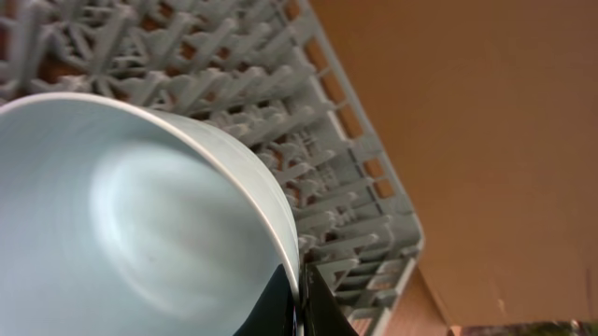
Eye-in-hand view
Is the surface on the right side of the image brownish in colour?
Yes, the surface on the right side is brownish.
How far away does the pale blue bowl @ (140, 215) sit from the point where this was shot?
The pale blue bowl @ (140, 215) is at a depth of 142 mm.
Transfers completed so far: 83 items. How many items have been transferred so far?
So far, 83 items have been transferred.
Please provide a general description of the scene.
A large, pale, smooth bowl-like object fills the left foreground, with dark gripper fingers at its rim. Behind it is a greyish rack with rows of slats or prongs. A plain brownish surface occupies the right side of the image.
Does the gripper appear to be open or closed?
Closed, or nearly closed
